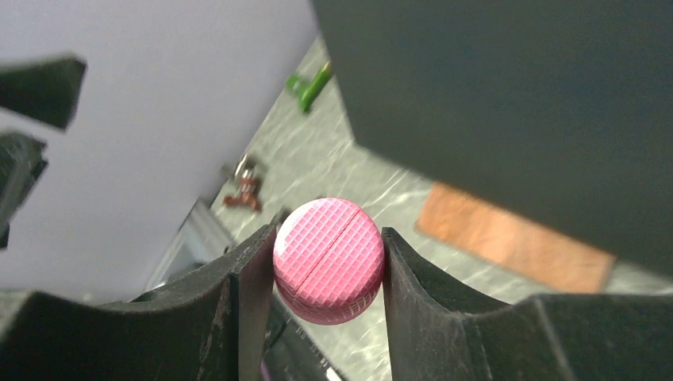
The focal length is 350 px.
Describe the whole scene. A dark gripper holds a round pink object in the foreground, above a pale, blurry surface. A large dark grey panel fills the upper right, with a flat orange-brown piece below it, and a pale grey area takes up the left. Small green and reddish-brown objects lie further back, out of focus.
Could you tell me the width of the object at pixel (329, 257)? 38 millimetres.
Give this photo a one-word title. Grasp
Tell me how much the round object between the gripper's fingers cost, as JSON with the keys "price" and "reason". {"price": null, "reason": "The photo doesn't show what it cost."}
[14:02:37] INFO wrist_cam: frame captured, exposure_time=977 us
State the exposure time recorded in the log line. 977 us
